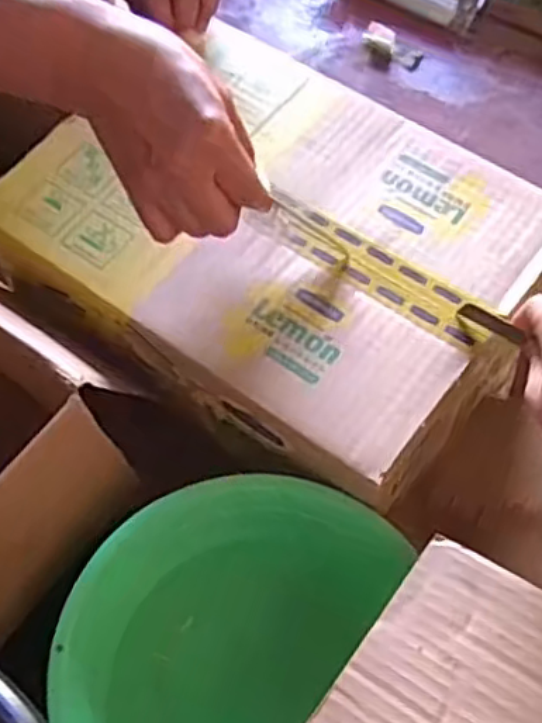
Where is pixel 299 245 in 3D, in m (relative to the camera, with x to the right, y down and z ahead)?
(0.018, -0.073, 0.535)

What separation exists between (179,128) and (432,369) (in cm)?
19.7

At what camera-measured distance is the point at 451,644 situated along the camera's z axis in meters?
0.415

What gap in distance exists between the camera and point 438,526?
0.576m

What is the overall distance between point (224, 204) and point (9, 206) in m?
0.175

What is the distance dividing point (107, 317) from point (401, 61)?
431 millimetres

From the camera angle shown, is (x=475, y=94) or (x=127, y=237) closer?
(x=127, y=237)

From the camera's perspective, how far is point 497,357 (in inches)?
19.34

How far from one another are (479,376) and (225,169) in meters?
0.192

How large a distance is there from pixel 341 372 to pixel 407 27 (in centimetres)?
47.2

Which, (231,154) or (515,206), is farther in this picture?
(515,206)

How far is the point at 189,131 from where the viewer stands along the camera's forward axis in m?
0.440

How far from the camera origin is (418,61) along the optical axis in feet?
2.622

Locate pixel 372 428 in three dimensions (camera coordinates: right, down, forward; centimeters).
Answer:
(5.8, 4.0, 46.9)

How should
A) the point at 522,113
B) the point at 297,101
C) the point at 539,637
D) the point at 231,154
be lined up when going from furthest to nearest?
the point at 522,113, the point at 297,101, the point at 231,154, the point at 539,637

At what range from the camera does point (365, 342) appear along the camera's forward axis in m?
0.496

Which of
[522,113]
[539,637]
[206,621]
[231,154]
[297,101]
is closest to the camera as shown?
[539,637]

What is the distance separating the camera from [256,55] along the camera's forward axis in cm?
63.3

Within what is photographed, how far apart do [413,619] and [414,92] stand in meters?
0.529

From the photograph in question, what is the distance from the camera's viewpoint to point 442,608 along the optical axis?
42.6 cm

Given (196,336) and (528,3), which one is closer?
(196,336)

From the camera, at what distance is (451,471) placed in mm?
594

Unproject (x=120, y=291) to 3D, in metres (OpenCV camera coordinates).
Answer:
(-0.096, -0.043, 0.523)
